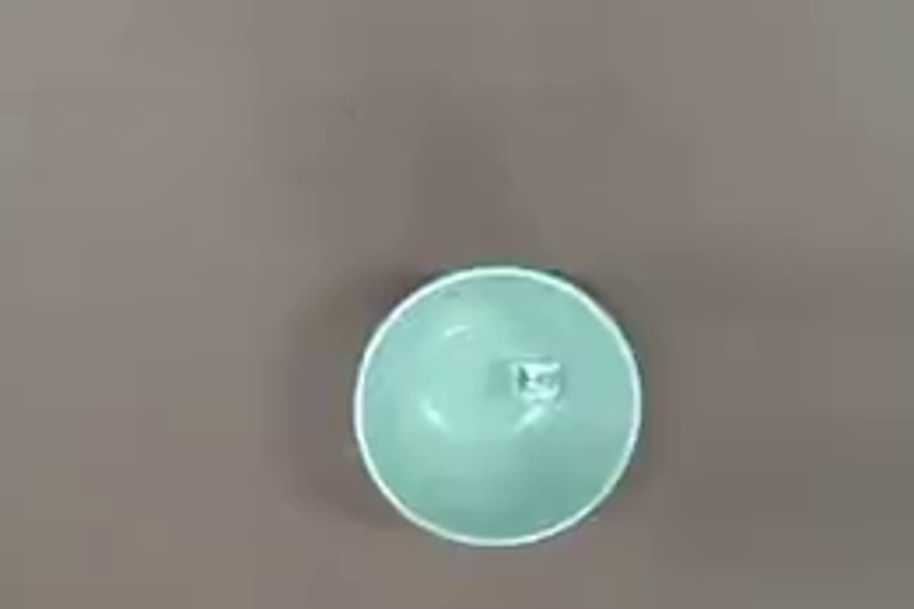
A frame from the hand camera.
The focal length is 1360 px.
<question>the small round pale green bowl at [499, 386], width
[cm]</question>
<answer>12.5 centimeters</answer>
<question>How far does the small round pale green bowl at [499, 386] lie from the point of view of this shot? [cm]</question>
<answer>61.4 centimeters</answer>
